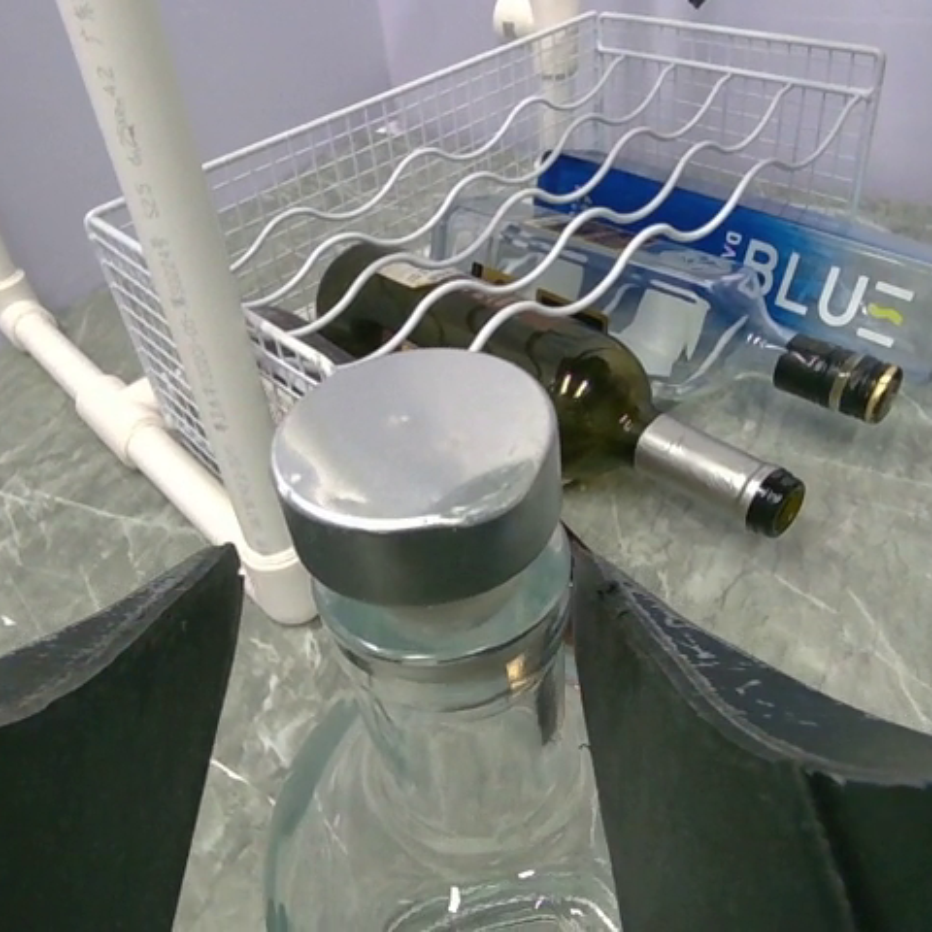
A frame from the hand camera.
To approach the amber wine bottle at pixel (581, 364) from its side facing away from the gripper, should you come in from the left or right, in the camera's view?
right
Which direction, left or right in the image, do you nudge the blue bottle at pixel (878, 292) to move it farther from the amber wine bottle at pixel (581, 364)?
right
